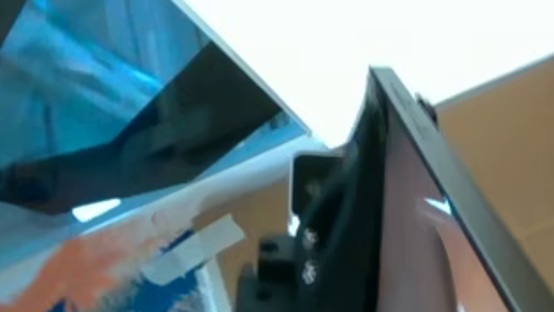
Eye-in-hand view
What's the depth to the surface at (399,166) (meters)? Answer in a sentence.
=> The surface at (399,166) has a depth from the camera of 0.163 m.
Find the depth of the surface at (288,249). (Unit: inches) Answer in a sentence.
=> Relative to the camera, the surface at (288,249) sits at a depth of 9.2 in.
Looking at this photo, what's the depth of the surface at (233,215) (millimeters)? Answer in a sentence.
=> The surface at (233,215) sits 918 mm from the camera.
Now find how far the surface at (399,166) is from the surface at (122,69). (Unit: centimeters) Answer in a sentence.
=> The estimated distance from the surface at (399,166) to the surface at (122,69) is 53.6 cm.
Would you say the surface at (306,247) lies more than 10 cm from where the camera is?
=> Yes.
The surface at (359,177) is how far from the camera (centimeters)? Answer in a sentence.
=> The z-distance from the camera to the surface at (359,177) is 18.5 cm.
